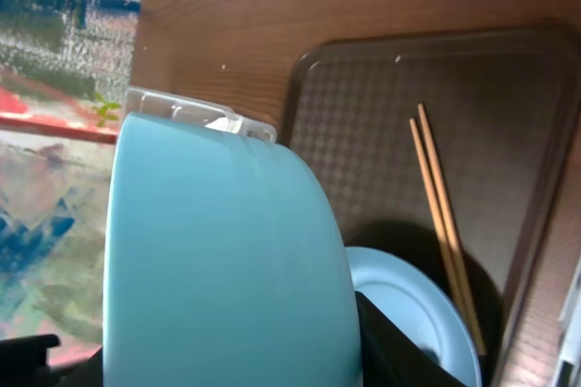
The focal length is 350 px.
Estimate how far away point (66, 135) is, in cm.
80.9
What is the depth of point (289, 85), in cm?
48.3
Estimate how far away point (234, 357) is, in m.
0.066
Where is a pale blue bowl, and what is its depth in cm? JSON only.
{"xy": [231, 313], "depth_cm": 6.8}
